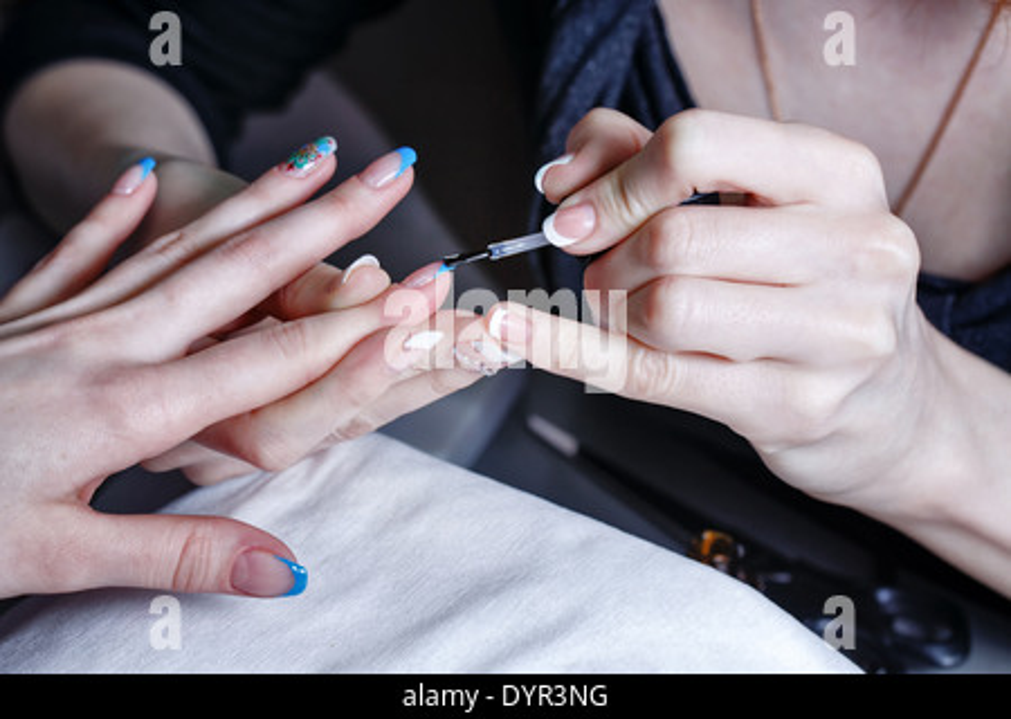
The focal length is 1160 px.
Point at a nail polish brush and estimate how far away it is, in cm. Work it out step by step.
Position in the image: (526, 243)
Edge pixels: (439, 268), (717, 196)
Size in the image = sqrt((717 - 439)^2 + (268 - 196)^2) = 287 px
Physical size ≈ 6.5 cm
Distance from the camera = focal length * physical size / size in the image = 1160 * 6.5 / 287 = 26.3 cm
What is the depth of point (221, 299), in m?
0.273
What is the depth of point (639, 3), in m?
0.326
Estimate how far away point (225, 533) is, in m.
0.242
